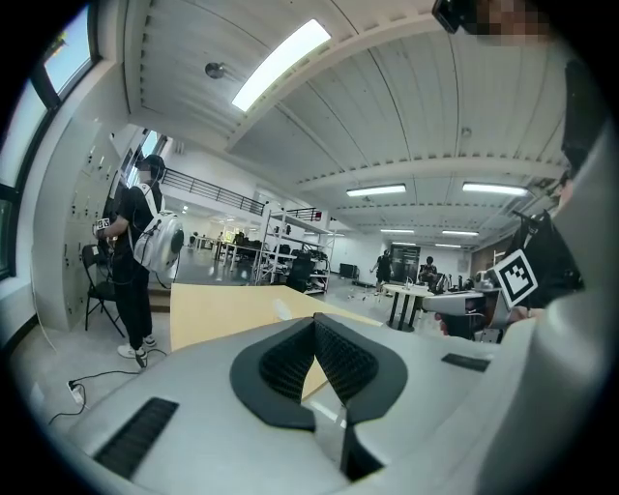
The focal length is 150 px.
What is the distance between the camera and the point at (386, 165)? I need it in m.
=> 2.12
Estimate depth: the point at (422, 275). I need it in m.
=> 3.44
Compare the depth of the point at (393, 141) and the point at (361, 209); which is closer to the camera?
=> point at (393, 141)
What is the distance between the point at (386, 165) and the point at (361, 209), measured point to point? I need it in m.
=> 2.20
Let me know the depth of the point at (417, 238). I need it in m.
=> 5.26
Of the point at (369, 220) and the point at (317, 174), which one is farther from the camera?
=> point at (369, 220)
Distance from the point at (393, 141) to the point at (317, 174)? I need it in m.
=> 1.65
